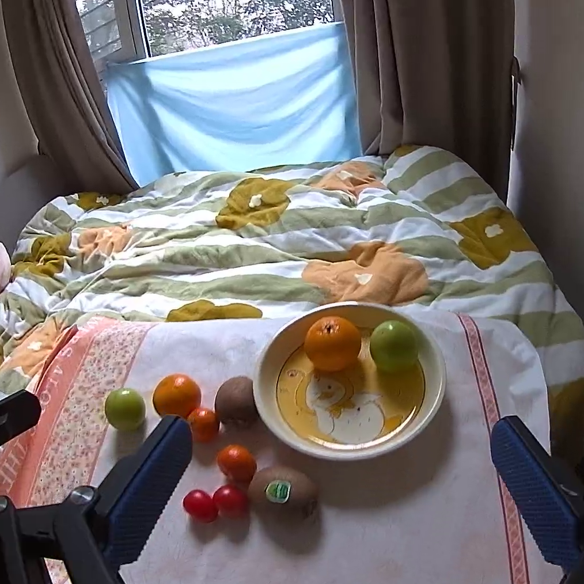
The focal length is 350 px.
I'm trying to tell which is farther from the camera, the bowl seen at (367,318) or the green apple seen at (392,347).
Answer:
The bowl.
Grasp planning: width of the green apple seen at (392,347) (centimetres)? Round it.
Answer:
About 5 cm.
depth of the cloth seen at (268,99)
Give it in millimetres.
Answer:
About 1282 mm.
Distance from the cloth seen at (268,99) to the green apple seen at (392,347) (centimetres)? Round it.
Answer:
About 139 cm.
